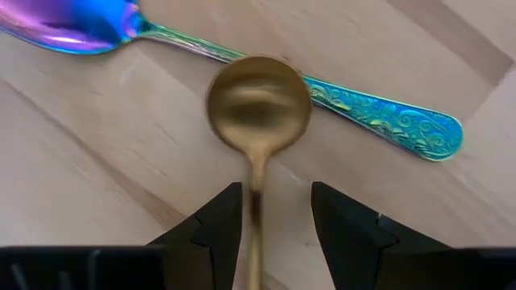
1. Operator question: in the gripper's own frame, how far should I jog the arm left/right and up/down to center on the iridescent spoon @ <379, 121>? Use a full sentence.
In gripper coordinates, pointing the fingers straight at the iridescent spoon @ <379, 121> calls for a shift of 3.9 cm to the right and 2.9 cm up.
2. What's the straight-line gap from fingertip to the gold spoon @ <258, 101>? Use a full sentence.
The distance separating the gold spoon @ <258, 101> from the fingertips is 3.8 cm.
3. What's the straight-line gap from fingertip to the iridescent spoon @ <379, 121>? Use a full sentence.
The distance separating the iridescent spoon @ <379, 121> from the fingertips is 4.9 cm.
